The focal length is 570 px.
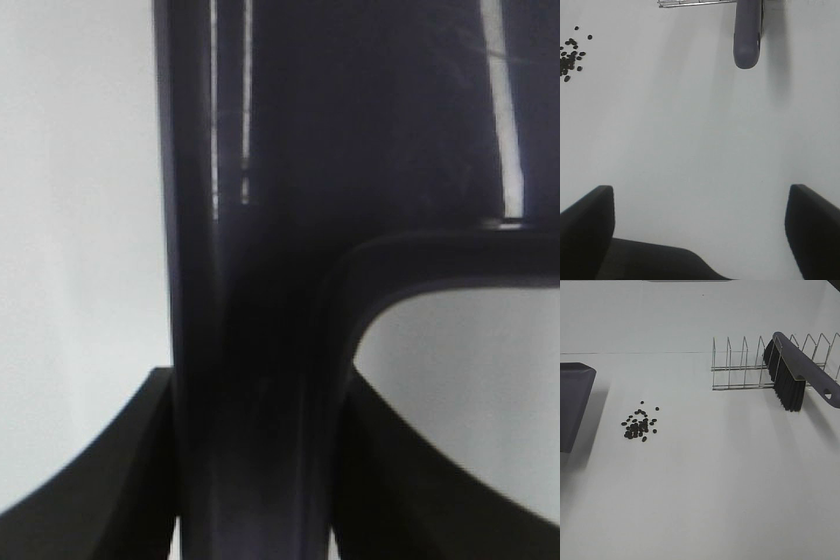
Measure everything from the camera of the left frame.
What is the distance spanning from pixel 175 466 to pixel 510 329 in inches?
4.88

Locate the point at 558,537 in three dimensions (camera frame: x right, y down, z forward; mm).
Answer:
(30, 28, 66)

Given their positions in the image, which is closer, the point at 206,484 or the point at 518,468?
the point at 206,484

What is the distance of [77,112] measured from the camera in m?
0.169

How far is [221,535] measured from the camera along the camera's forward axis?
12.8 centimetres

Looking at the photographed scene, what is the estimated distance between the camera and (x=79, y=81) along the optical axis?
0.544 feet

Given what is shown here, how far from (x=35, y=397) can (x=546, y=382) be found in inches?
6.81

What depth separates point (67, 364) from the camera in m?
0.198

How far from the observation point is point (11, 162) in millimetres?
175

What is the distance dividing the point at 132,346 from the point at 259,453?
8.3cm

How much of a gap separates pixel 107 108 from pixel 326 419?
112 millimetres

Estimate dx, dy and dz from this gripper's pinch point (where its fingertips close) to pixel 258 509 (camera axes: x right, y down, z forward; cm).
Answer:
(0.2, 2.3, 0.6)

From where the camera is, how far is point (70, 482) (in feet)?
0.251

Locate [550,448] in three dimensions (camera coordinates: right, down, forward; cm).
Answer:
(9.0, 5.6, 20.1)

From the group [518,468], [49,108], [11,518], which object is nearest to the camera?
[11,518]

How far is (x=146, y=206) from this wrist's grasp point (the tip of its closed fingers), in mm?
83

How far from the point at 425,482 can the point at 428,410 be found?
126mm

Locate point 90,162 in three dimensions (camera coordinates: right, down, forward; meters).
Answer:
(-0.059, -0.036, 0.174)

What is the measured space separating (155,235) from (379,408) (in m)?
0.106

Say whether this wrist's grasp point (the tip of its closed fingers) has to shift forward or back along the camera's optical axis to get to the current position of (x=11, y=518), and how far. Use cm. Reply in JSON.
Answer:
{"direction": "back", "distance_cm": 5.4}

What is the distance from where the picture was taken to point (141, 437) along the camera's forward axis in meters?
0.088

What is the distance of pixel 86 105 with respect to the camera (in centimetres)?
16.8

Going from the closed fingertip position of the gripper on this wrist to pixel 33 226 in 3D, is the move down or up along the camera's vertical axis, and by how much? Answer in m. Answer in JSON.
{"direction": "up", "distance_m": 0.043}

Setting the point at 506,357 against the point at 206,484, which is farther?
the point at 506,357

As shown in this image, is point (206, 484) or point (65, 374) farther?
point (65, 374)

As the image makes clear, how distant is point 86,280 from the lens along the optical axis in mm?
188

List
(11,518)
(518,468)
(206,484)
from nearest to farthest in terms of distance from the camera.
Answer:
1. (11,518)
2. (206,484)
3. (518,468)
